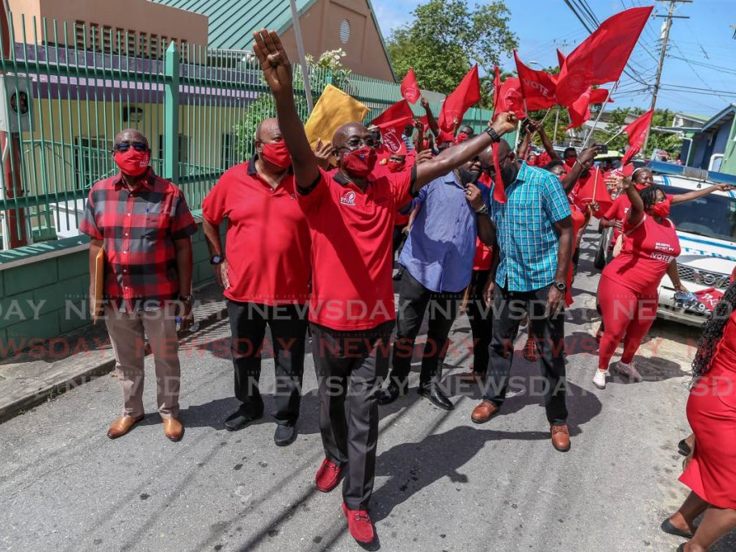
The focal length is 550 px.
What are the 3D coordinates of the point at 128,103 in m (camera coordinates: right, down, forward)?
(-2.28, -1.64, 5.25)

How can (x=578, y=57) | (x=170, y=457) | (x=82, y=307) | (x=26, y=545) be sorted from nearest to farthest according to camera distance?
(x=26, y=545) → (x=170, y=457) → (x=578, y=57) → (x=82, y=307)

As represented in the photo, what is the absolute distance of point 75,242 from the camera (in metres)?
4.75

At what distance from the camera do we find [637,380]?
17.2ft

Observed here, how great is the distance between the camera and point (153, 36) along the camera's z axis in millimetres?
10927

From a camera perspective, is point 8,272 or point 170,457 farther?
point 8,272

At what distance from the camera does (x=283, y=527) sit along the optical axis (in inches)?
116

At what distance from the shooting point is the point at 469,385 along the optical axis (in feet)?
15.8

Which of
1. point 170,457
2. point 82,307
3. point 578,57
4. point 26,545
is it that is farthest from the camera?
point 82,307

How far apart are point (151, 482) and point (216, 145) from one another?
15.0 ft

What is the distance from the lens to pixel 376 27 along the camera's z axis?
2202cm

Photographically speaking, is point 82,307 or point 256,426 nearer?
point 256,426

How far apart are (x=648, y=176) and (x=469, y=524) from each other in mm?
3477

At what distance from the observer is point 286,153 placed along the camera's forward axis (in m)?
3.26

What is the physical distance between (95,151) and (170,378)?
270 centimetres

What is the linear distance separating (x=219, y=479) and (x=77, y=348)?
215 centimetres

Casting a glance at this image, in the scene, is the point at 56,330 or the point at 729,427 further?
the point at 56,330

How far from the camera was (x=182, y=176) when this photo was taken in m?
6.16

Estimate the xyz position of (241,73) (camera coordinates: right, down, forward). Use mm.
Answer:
(-1496, -2391, 6515)

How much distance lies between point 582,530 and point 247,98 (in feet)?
19.0

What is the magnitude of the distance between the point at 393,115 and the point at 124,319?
383cm

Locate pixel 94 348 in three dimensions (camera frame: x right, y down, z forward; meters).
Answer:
(-2.31, 0.62, 4.67)

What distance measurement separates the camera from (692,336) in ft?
22.4
